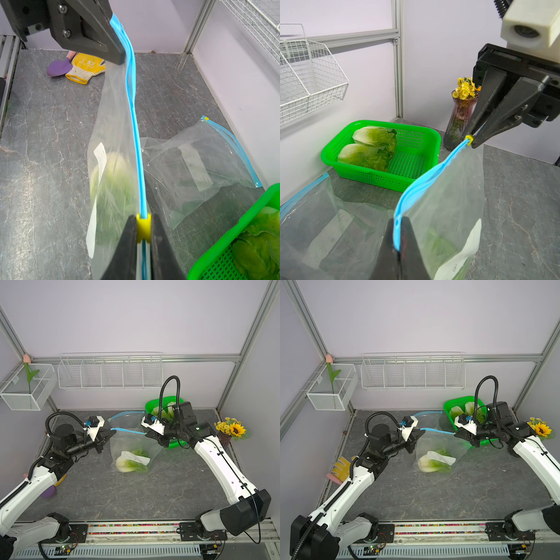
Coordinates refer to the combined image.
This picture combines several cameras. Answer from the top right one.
> Which one is closer to the lens, the green basket located at 334,154 or the point at 352,125, in this image?
the green basket located at 334,154
> What is the distance between the camera and the point at 479,16?
58.9 centimeters
> Estimate the distance between the camera and the point at 511,37.
12.0 centimeters
> The point at 514,30 — depth?
11.3 centimeters
> Which lies at a shorter distance from the camera: the point at 464,64 or the point at 468,82?
the point at 468,82
> Let me know the depth of the point at 360,61.
59.7 centimeters
